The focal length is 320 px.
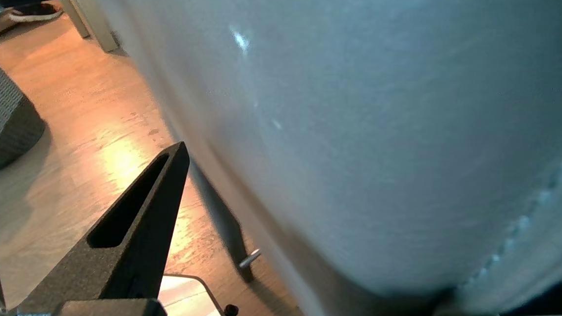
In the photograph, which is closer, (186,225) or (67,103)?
(186,225)

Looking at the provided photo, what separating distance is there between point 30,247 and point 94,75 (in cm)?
89.1

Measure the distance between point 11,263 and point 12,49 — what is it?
5.154ft

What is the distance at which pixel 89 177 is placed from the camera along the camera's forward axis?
106.4 centimetres

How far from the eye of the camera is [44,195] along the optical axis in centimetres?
104.7

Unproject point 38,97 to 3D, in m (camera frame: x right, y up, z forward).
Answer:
(-1.098, 0.273, 1.468)

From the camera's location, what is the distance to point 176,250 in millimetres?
832

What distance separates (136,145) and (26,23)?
67.91 inches

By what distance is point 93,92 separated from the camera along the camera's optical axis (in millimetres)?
1419

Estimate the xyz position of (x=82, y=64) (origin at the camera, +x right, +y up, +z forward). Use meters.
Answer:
(-0.992, 0.470, 1.616)

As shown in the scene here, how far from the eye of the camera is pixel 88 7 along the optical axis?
4.984ft

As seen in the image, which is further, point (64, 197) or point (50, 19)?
point (50, 19)

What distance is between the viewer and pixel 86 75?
5.030ft

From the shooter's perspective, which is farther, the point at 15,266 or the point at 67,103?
the point at 67,103

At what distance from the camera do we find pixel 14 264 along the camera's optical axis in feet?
2.906

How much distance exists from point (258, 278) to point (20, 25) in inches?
95.38

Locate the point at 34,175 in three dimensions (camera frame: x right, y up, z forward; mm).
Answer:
(-849, -62, 1118)

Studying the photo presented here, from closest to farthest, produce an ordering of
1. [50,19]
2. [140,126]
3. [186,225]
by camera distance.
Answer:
[186,225]
[140,126]
[50,19]

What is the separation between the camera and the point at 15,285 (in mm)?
841

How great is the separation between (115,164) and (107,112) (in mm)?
323

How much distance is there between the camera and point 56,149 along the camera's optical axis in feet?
3.928

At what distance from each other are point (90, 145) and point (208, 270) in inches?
28.39

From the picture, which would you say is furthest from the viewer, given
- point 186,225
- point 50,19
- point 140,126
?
point 50,19
